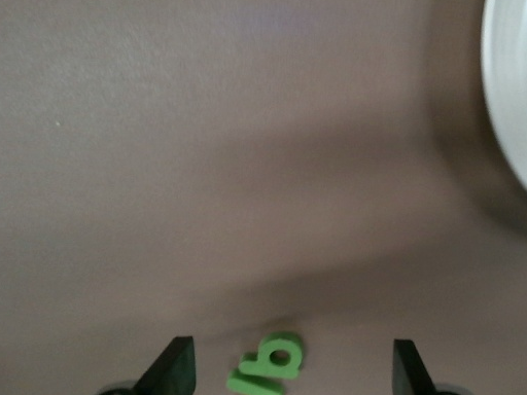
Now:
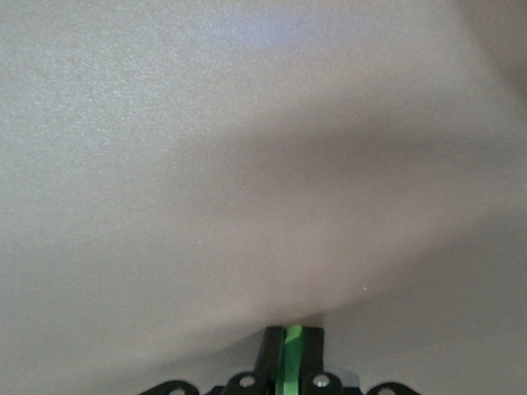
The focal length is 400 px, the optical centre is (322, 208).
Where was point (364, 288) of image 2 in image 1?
[360, 326]
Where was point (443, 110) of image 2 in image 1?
[424, 212]
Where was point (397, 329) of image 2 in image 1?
[381, 356]
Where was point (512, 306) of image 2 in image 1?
[461, 344]
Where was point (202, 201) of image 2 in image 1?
[253, 262]
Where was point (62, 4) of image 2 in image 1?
[172, 129]
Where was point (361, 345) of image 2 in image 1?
[355, 365]
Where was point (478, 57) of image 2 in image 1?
[450, 180]
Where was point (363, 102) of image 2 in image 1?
[370, 204]
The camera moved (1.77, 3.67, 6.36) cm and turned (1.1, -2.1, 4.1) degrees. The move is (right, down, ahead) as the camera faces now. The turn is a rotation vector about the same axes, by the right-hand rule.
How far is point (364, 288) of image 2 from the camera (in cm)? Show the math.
Same point in image 1: (360, 326)
Lens distortion: small
Corrected for the turn = (360, 326) rotated by (-1.1, 2.1, -4.1) degrees = (384, 331)
Parallax in y = 331 - 288 = 43 px
Pixels from centre = 331 - 208 = 123 px
Depth = (focal length * move down - pixels from centre * move ahead) / parallax = (400 * 3.67 - 123 * 6.36) / 43 = (1468 - 782.28) / 43 = 685.72 / 43 = 15.9 cm
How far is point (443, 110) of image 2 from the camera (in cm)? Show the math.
Same point in image 1: (424, 212)
Lens distortion: small
Corrected for the turn = (424, 212) rotated by (-1.1, 2.1, -4.1) degrees = (440, 212)
Parallax in y = 212 - 110 = 102 px
Pixels from centre = 212 - 208 = 4 px
Depth = (focal length * move down - pixels from centre * move ahead) / parallax = (400 * 3.67 - 4 * 6.36) / 102 = (1468 - 25.44) / 102 = 1442.56 / 102 = 14.1 cm
